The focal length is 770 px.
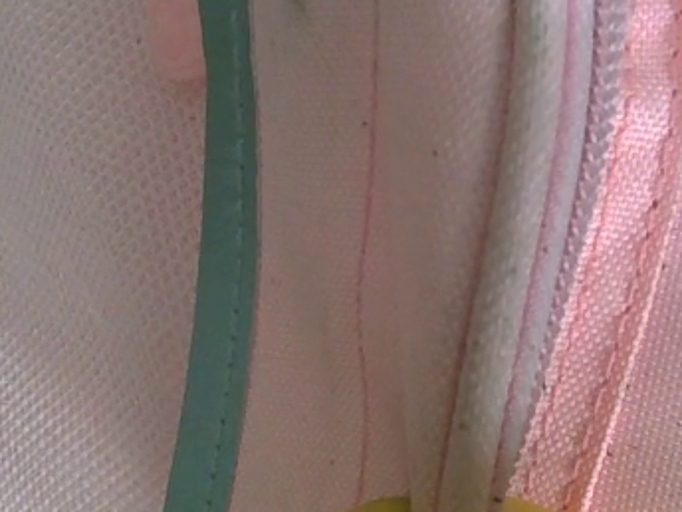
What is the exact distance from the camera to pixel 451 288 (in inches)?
2.93

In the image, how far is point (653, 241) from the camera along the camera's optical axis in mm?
93

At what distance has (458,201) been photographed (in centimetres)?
7.4

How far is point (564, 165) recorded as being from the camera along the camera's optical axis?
0.071 m

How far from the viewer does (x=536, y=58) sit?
0.070 m

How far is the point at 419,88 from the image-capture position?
3.01 inches

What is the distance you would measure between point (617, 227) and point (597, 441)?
0.091 feet

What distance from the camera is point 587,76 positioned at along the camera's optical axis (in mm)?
71

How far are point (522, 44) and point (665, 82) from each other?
0.102 ft

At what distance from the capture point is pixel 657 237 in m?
0.093

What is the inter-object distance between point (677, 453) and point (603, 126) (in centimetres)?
5.1

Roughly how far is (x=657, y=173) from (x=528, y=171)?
0.031m

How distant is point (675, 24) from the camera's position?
92 mm

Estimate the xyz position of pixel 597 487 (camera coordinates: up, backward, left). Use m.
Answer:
(-0.031, -0.100, -0.034)

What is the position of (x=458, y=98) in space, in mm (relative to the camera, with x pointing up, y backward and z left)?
(15, -73, -11)

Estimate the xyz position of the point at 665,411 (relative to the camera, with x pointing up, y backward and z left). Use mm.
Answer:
(-21, -100, -44)
